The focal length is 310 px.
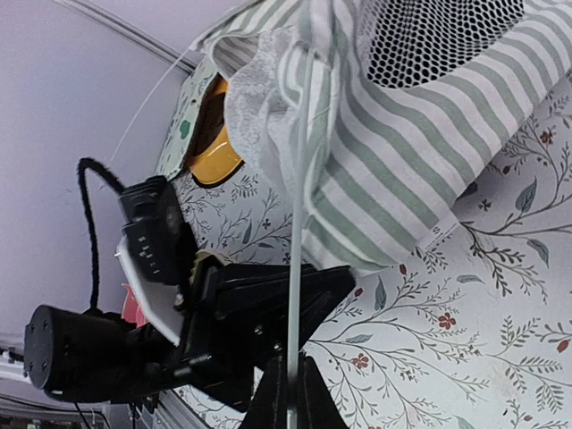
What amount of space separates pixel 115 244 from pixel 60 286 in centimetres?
18.4

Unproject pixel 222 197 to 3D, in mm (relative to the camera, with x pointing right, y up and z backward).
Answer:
(-106, 26, -486)

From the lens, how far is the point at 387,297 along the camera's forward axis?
260 mm

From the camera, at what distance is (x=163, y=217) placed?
0.438 feet

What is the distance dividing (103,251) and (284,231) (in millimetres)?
546

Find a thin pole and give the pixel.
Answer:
[299, 179]

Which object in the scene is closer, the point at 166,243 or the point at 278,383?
the point at 278,383

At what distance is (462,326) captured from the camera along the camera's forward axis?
207mm

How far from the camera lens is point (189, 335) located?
154mm

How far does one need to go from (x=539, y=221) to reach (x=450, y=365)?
5.37 inches

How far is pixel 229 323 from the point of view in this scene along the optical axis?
6.25 inches

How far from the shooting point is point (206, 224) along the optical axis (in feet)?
1.61

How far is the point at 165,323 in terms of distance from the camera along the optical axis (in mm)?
154

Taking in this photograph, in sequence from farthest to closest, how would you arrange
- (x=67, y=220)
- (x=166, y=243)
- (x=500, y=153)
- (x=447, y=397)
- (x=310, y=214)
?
1. (x=67, y=220)
2. (x=500, y=153)
3. (x=447, y=397)
4. (x=310, y=214)
5. (x=166, y=243)

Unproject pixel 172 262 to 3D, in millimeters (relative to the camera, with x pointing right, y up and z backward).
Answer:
(-57, -24, -143)

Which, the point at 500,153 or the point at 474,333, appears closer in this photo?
the point at 474,333

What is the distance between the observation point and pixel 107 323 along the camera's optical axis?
6.71 inches

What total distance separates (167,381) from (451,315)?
223 mm
